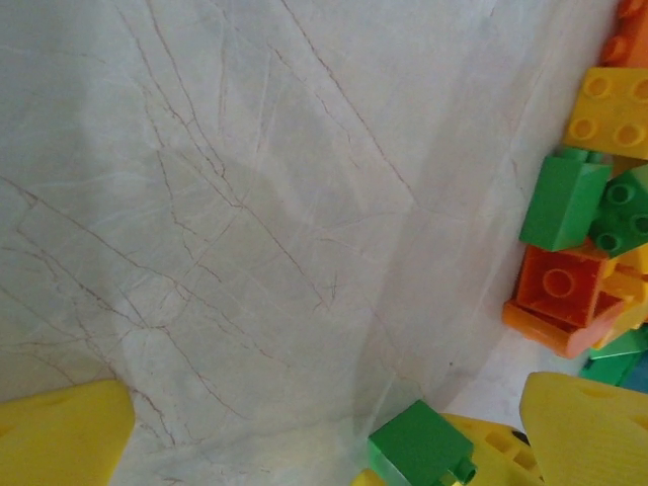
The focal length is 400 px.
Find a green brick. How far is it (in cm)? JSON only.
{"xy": [570, 186], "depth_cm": 15.9}
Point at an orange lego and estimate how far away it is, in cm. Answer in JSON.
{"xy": [561, 282], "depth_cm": 17.9}
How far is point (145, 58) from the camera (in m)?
0.069
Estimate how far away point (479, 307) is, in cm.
17.9
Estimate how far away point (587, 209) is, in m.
0.173
